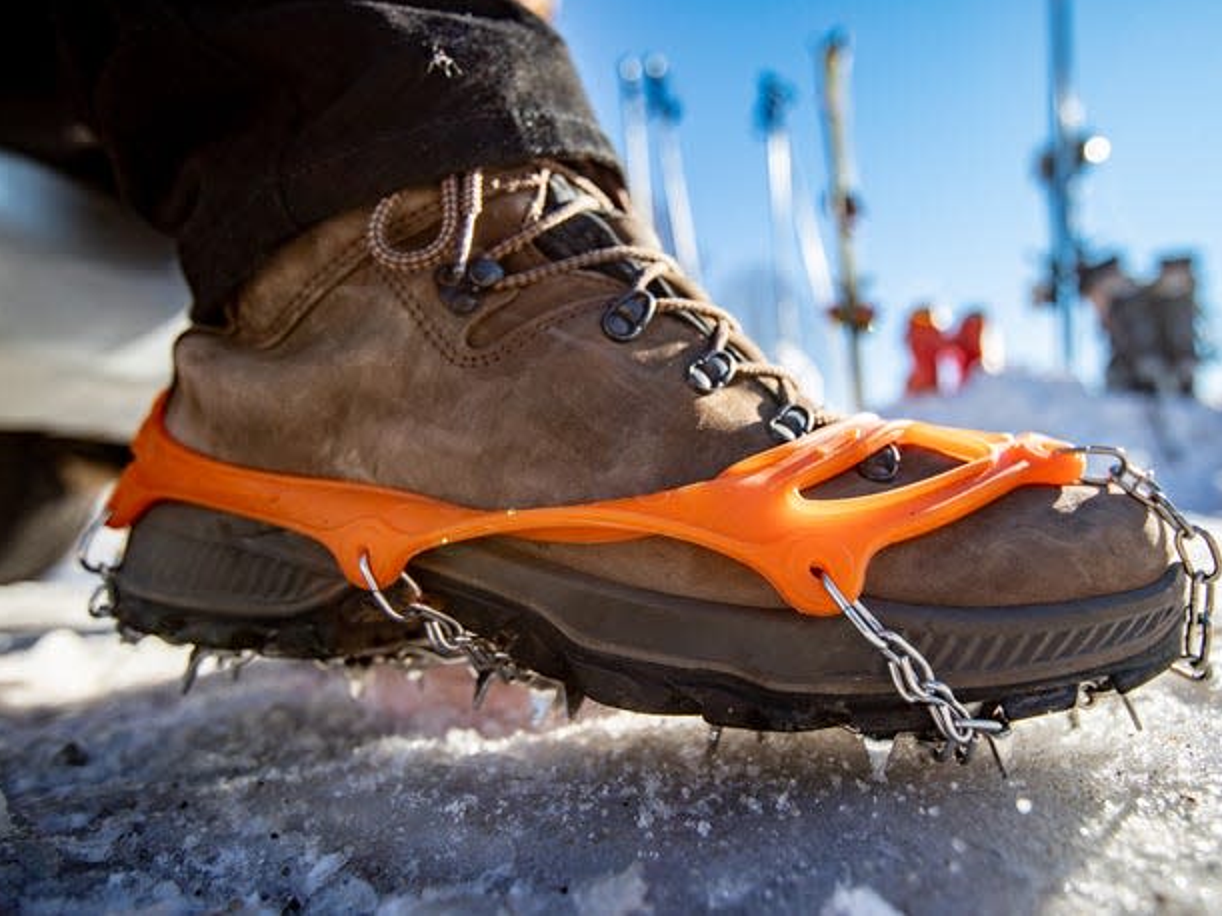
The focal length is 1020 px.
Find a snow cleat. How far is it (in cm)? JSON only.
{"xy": [621, 495], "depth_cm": 27.9}
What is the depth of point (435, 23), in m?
0.313
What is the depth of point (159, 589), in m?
0.328
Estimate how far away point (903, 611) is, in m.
0.253
